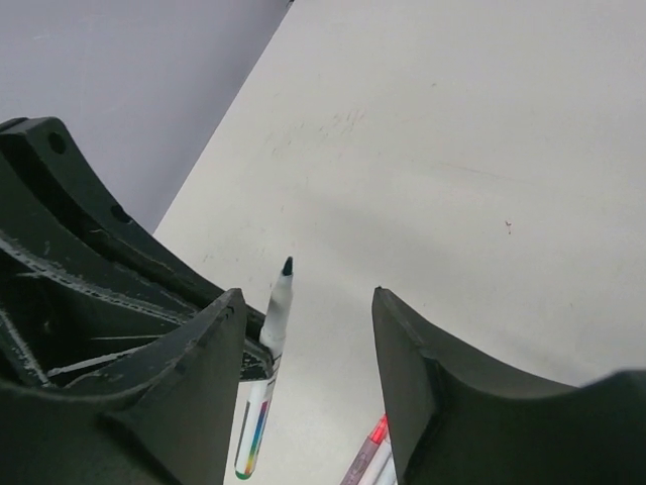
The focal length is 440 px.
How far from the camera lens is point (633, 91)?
1.024 feet

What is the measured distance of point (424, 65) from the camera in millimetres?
452

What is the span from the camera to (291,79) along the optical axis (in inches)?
23.61

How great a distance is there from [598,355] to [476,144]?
0.190m

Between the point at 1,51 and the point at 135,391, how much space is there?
65.8 cm

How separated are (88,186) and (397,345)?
0.121 m

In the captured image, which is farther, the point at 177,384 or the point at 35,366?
the point at 35,366

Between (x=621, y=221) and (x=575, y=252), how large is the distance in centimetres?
3.2

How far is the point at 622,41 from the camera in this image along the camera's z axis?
13.07 inches

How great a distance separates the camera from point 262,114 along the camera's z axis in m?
0.609

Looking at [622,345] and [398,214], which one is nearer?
[622,345]

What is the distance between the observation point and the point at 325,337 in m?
0.388

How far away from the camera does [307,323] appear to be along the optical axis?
40.7 centimetres

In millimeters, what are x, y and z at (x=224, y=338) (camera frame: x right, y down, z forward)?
(-26, 25, 113)

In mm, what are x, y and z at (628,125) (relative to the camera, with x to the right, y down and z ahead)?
(211, -81, 304)

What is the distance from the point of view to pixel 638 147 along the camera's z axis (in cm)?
29.5

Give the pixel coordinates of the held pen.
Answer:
(275, 308)

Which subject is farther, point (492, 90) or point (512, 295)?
point (492, 90)
